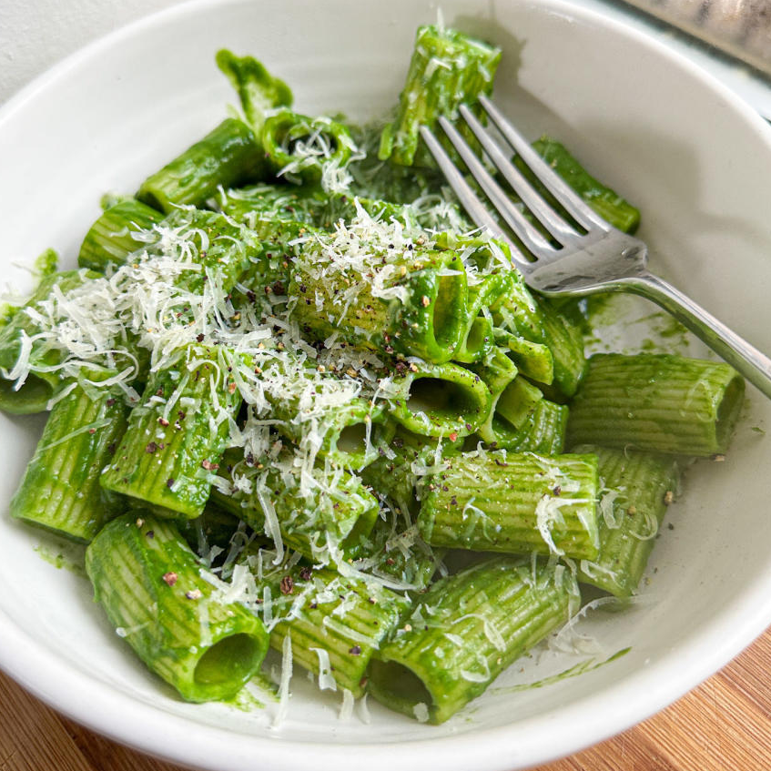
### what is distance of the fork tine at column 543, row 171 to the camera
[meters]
The fork tine at column 543, row 171 sits about 0.296 meters away.

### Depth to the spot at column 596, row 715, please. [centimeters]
It's 20.6 centimeters away.

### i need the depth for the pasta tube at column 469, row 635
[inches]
Close to 9.0 inches.

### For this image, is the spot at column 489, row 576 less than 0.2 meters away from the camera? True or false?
False

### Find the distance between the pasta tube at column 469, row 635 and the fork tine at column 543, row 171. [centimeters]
That's roughly 11.4 centimeters.

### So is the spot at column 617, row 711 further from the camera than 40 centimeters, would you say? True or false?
False

